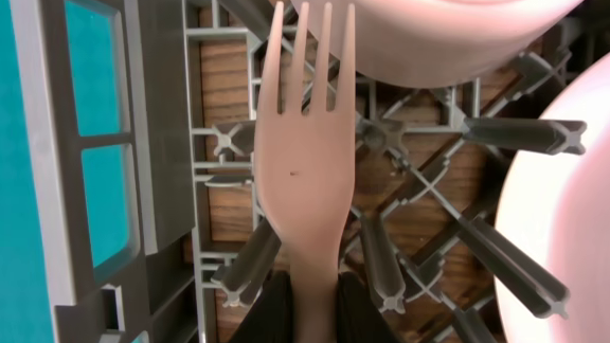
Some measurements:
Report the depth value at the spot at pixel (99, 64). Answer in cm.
about 20 cm
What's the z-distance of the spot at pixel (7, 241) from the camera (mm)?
about 231 mm
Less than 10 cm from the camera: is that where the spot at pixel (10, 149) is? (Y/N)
N
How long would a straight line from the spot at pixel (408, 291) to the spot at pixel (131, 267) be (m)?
about 0.13 m
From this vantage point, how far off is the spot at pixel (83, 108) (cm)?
about 21 cm
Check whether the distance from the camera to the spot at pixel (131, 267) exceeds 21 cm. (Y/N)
N
